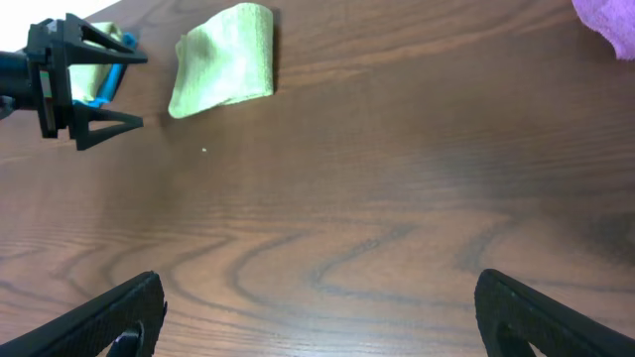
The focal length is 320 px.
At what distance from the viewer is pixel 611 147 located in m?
0.25

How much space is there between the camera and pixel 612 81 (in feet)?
0.86

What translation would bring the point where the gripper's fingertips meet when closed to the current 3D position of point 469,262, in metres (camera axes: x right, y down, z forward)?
(0.128, 0.035, 0.169)

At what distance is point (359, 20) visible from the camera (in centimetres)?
39.3

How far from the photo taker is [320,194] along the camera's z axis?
339mm

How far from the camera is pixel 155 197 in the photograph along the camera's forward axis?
441 millimetres

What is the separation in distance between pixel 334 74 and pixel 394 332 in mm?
280

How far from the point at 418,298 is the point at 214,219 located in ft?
0.80

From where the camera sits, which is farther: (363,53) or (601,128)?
(363,53)

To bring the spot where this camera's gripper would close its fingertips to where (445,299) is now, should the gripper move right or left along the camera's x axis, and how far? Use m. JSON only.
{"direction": "right", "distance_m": 0.108}

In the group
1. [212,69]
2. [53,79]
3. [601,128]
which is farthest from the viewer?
[212,69]

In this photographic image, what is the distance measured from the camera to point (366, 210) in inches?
12.36

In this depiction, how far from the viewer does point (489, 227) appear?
0.27 m

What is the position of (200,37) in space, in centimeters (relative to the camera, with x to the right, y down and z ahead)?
(-16.1, -19.8, 45.3)

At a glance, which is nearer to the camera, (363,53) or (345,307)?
(345,307)

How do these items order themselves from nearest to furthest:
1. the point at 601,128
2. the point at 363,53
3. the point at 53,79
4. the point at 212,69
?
1. the point at 601,128
2. the point at 53,79
3. the point at 363,53
4. the point at 212,69

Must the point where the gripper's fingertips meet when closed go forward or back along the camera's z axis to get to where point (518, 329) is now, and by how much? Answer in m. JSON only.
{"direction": "back", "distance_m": 0.023}

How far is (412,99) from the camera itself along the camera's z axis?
1.088 ft

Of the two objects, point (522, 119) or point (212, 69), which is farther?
point (212, 69)

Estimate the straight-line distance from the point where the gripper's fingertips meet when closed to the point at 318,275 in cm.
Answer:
22.6

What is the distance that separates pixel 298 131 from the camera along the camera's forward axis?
378mm

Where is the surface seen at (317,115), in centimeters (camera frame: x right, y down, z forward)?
(0.3, -7.2, 37.4)

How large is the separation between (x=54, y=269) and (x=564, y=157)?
2.157ft

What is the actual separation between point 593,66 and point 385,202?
0.21 meters

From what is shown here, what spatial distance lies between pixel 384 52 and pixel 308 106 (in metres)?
0.11

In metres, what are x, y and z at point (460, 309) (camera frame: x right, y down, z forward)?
(0.117, 0.106, 0.256)

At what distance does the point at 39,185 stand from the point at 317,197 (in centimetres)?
55.2
